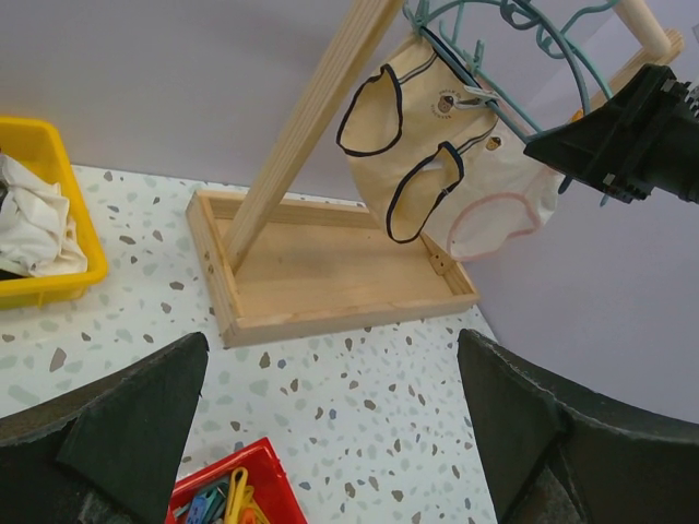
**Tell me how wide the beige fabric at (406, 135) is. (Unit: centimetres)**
20.1cm

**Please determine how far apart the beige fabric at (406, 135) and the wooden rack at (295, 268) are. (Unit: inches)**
11.4in

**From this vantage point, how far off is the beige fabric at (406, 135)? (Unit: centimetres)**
57.0cm

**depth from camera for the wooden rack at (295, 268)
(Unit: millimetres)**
720mm

